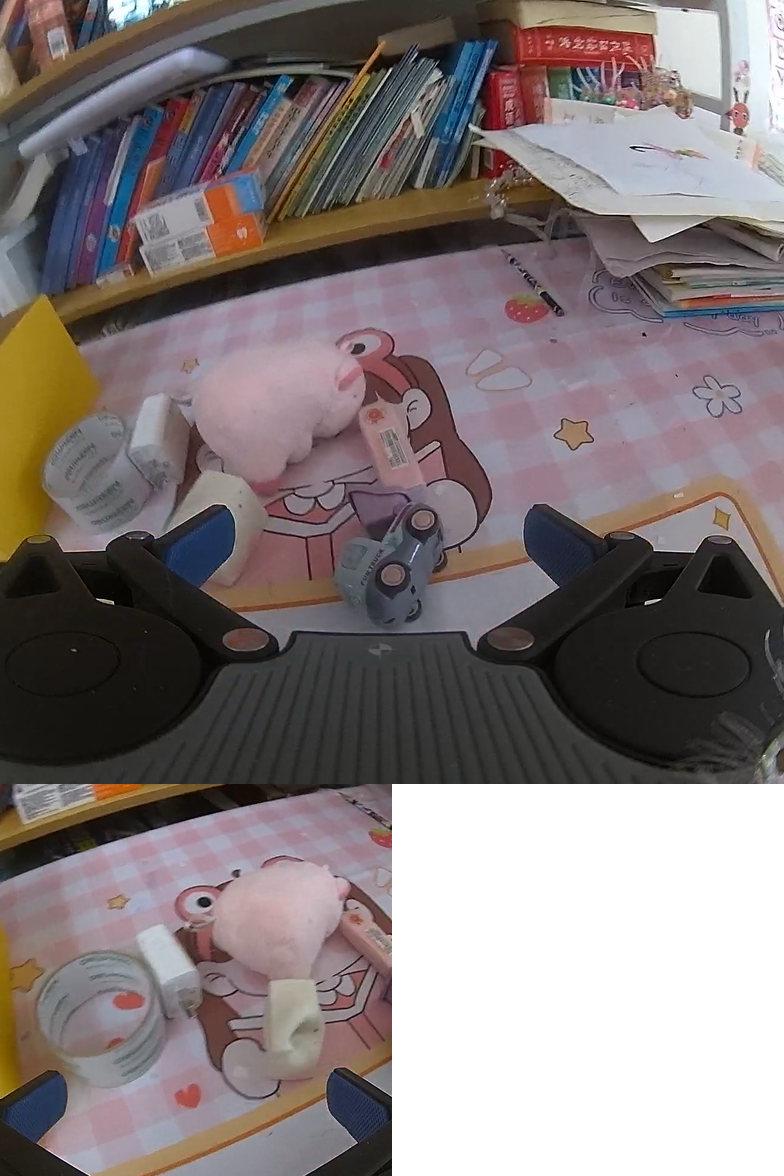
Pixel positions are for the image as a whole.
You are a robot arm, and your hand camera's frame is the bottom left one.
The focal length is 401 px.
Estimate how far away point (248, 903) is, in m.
0.259
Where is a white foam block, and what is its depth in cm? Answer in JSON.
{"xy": [294, 1030], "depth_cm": 23.0}
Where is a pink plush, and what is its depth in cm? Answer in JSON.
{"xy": [278, 923], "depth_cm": 25.1}
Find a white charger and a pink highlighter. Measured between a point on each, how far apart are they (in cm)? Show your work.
White charger: pixel (171, 971), depth ≈ 26.0 cm
Pink highlighter: pixel (374, 939), depth ≈ 29.7 cm
Offset across the image ≈ 16.1 cm
Depth offset = 29.7 - 26.0 = 3.7 cm
Straight-line distance = √(offset across the image² + depth offset²) = √(16.1² + 3.7²) = 16.5 cm
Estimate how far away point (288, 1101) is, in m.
0.244
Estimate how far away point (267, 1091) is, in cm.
24.9
